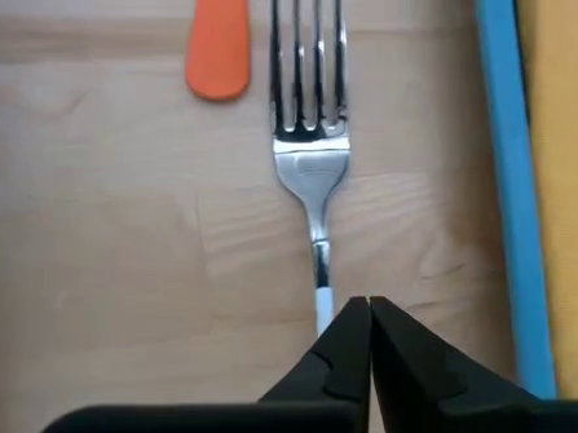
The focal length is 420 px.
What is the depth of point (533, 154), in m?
0.143
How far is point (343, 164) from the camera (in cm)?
14.7
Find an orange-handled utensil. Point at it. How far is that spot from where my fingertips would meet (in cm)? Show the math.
Where the fingertips would meet: at (364, 310), depth ≈ 11.0 cm
Orange-handled utensil: at (219, 51), depth ≈ 14.4 cm
Ahead = object depth - fingertip depth = 14.4 - 11.0 = 3.4 cm
Right of the fingertips ≈ -4.7 cm
Down from the fingertips ≈ -8.4 cm
Distance = √(ahead² + right² + down²) = √(3.4² + (-4.7)² + (-8.4)²) = 10.2 cm
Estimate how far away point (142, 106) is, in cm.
14.3
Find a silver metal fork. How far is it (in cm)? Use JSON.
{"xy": [313, 131], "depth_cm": 14.7}
